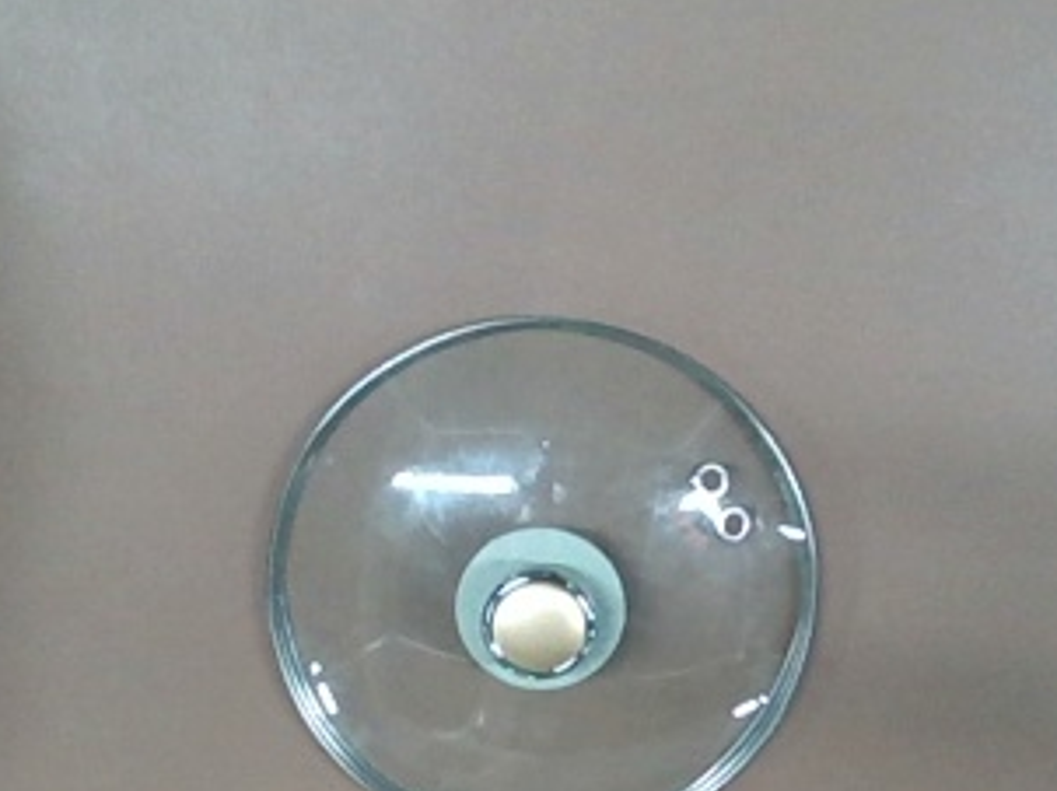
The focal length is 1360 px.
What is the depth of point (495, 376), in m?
0.58
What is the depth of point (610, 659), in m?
0.60
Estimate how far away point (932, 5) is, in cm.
54.5
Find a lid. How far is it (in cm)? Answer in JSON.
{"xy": [544, 565], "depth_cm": 56.0}
